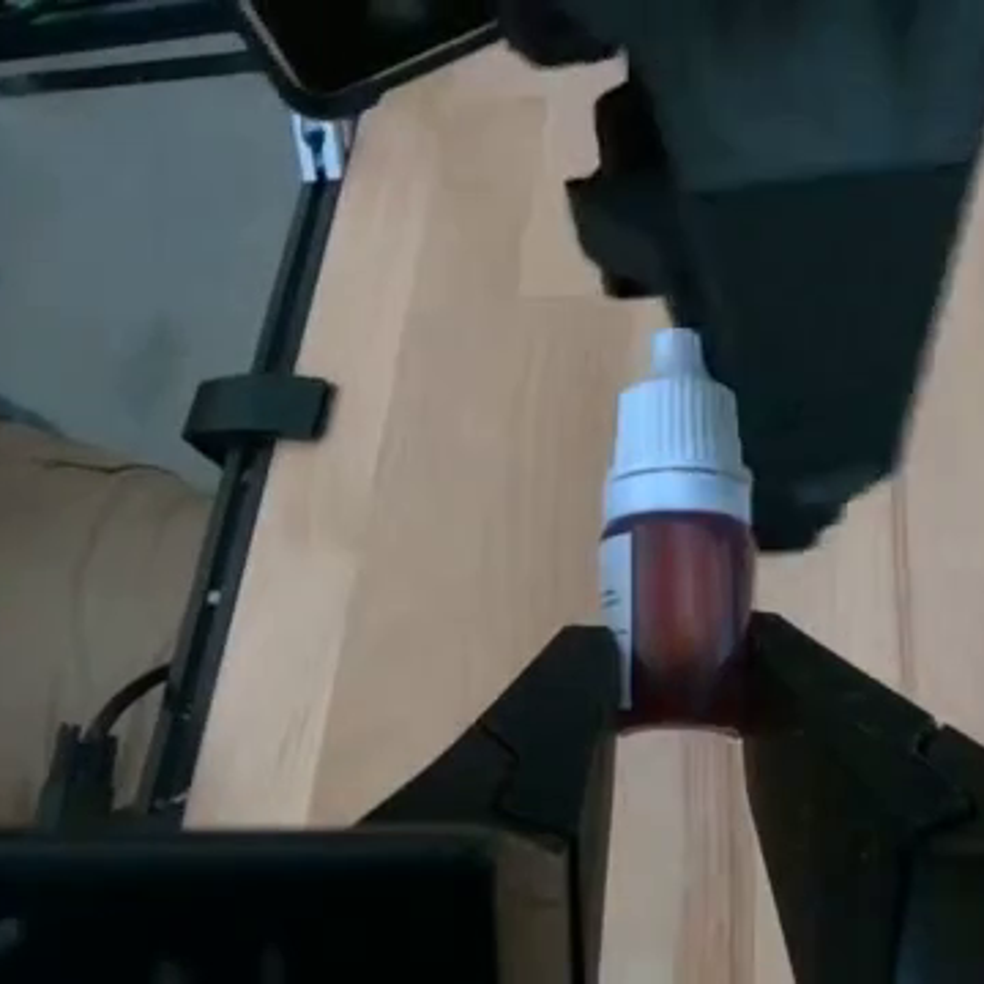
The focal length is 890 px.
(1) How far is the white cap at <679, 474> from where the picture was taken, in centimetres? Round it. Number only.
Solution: 10
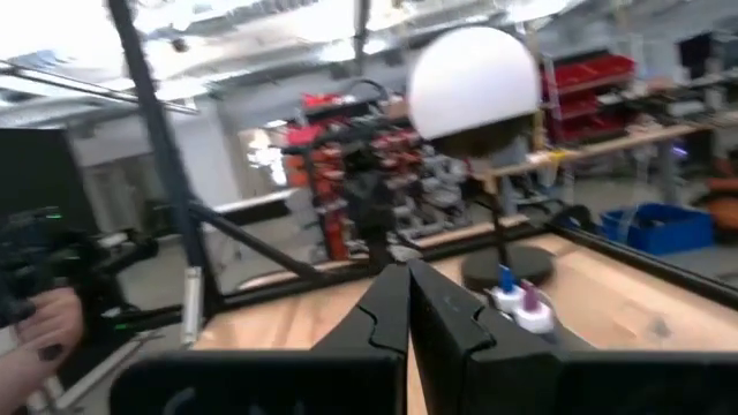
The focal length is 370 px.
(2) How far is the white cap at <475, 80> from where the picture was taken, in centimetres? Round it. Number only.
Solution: 51
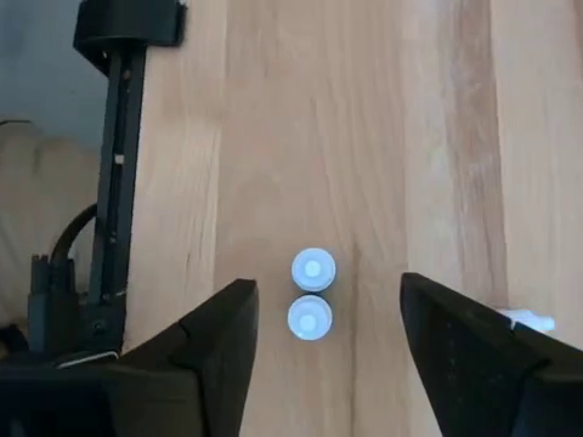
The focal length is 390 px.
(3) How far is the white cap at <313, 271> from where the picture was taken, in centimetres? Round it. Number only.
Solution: 15
